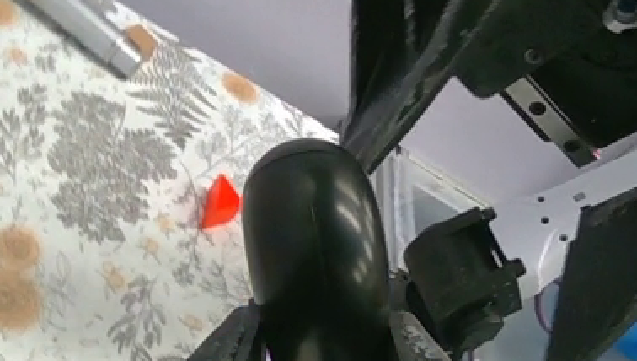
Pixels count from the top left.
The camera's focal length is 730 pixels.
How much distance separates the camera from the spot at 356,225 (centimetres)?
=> The depth is 11.8 centimetres.
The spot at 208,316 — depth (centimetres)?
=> About 52.7 centimetres.
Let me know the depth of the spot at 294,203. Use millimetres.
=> I'd say 116 millimetres.
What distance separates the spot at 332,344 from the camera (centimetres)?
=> Somewhere near 12.2 centimetres.
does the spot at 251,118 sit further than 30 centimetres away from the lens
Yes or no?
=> Yes.
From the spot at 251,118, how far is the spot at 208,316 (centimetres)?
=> Around 25.2 centimetres.
